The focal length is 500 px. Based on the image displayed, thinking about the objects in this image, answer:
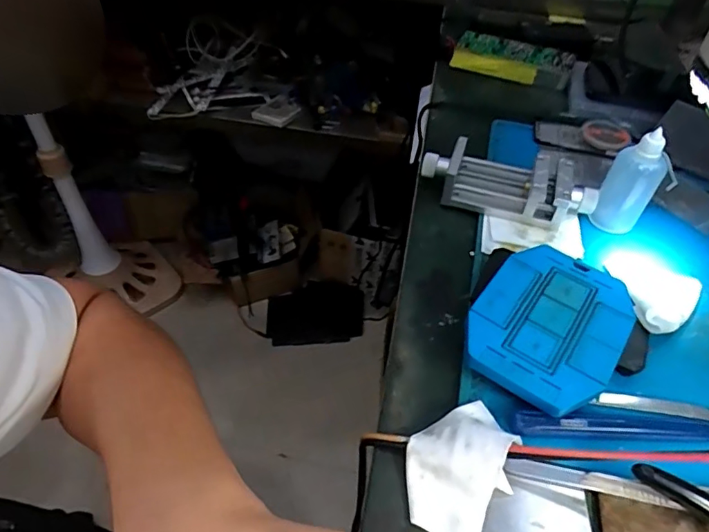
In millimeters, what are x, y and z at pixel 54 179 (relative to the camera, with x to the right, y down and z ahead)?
(-619, -179, 1038)

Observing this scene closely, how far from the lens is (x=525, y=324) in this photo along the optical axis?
30.8cm

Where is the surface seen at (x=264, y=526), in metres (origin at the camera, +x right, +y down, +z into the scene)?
(-0.036, 0.103, 0.199)

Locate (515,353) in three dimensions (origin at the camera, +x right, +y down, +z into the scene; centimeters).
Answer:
(9.4, 5.1, 29.5)

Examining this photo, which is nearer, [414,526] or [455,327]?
[414,526]

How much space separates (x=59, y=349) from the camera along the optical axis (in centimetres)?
29.2

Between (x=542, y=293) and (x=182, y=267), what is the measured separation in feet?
3.505

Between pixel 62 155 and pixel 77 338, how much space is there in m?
0.833

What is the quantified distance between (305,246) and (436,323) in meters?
0.946

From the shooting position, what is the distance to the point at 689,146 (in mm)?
474

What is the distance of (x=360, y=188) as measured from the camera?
117.3 centimetres

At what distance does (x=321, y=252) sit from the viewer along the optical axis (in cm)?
122.6

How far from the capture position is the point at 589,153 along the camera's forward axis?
0.469 m

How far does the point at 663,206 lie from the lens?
424 mm

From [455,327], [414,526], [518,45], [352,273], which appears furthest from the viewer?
[352,273]

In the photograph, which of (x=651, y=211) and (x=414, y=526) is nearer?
(x=414, y=526)

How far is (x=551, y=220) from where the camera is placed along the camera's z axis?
39.0 cm

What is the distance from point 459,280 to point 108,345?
0.772ft

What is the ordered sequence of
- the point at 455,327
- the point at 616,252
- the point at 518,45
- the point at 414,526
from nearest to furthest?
the point at 414,526, the point at 455,327, the point at 616,252, the point at 518,45

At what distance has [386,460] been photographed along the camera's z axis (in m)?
0.274

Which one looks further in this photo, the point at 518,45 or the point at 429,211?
the point at 518,45

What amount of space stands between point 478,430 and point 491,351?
49 millimetres

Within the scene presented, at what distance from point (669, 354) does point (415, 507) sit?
0.200 meters
